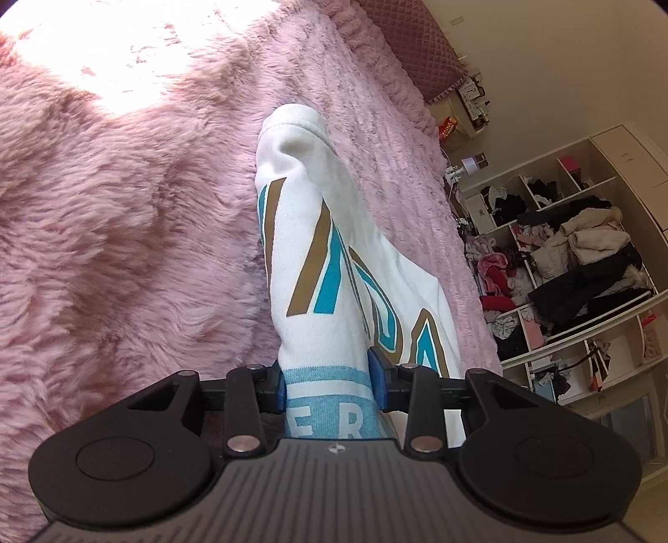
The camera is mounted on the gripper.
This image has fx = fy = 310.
From the camera, how far is the spot at pixel [363, 102]? (in millimetres) No need to be exact. Digits only.
655
please estimate depth for the shaggy pink blanket at [125, 230]
(in millimetres) No need to be exact. Digits only.
104
the spot at pixel [458, 216] or the white sweatshirt at [334, 259] nearer to camera
white sweatshirt at [334, 259]
